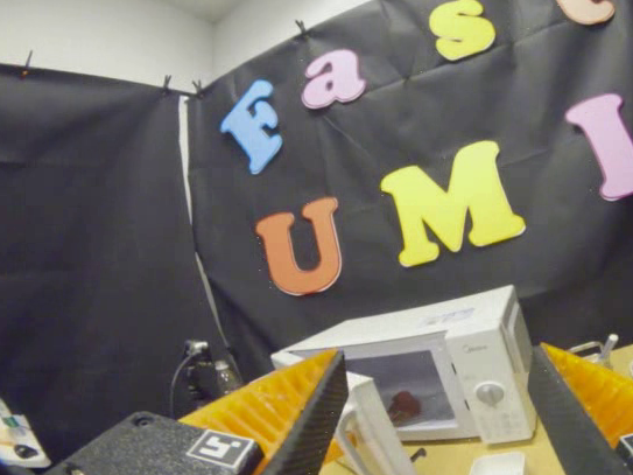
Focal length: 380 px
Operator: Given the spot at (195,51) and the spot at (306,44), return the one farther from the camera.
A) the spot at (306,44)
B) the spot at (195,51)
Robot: B
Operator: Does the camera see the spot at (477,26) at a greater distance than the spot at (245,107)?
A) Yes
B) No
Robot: B
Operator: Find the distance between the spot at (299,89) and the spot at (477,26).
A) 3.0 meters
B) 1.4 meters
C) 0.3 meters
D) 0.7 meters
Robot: D
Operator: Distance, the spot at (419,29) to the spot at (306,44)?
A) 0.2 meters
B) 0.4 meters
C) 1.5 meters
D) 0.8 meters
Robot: B
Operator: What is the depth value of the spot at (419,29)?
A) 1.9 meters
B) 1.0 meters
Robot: B
